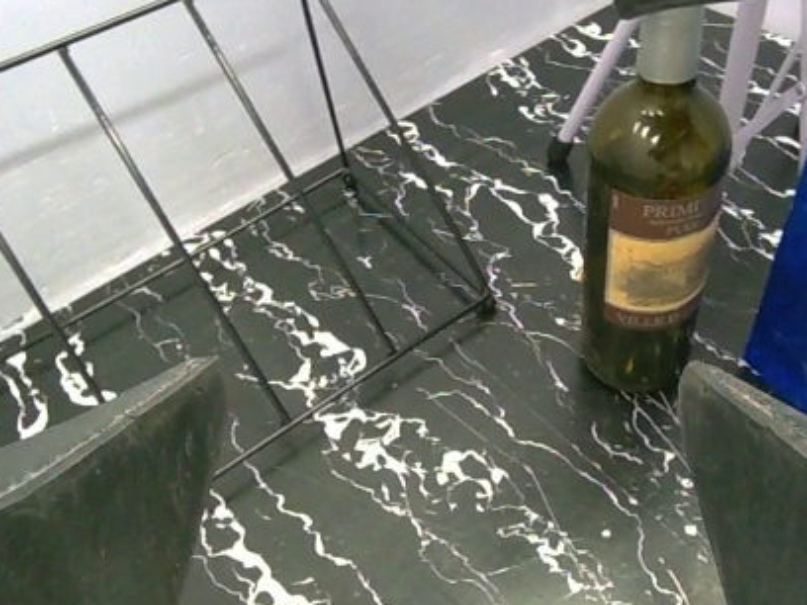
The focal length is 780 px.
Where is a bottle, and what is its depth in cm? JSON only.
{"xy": [659, 141], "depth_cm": 37.4}
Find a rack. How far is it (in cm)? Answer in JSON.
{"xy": [465, 277], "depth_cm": 59.6}
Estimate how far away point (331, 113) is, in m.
0.630
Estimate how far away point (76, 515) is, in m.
0.093
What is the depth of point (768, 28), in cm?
81.2
